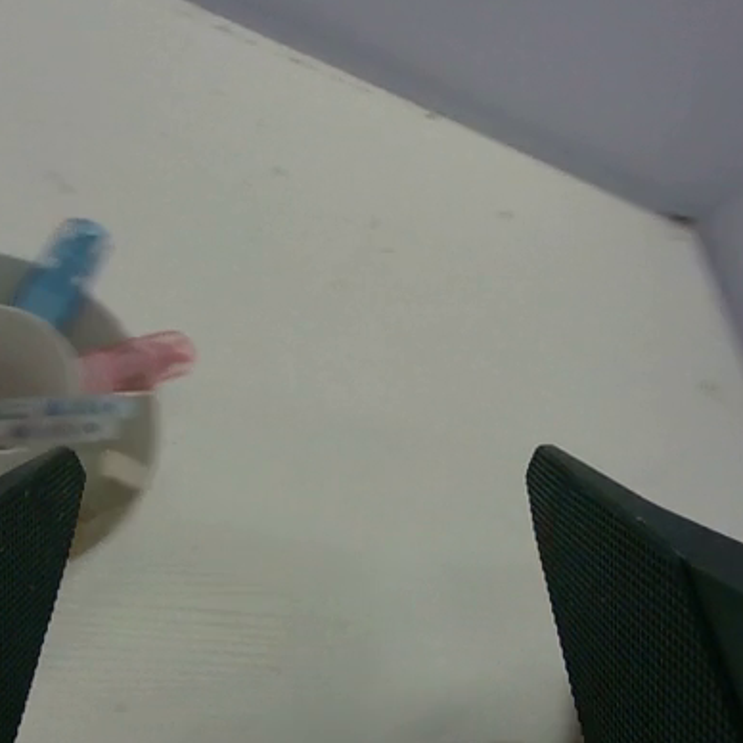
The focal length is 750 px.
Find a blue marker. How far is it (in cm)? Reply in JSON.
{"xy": [52, 286], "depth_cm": 32.6}
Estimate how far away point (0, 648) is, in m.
0.116
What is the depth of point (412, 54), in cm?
74.4
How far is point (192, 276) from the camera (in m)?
0.501
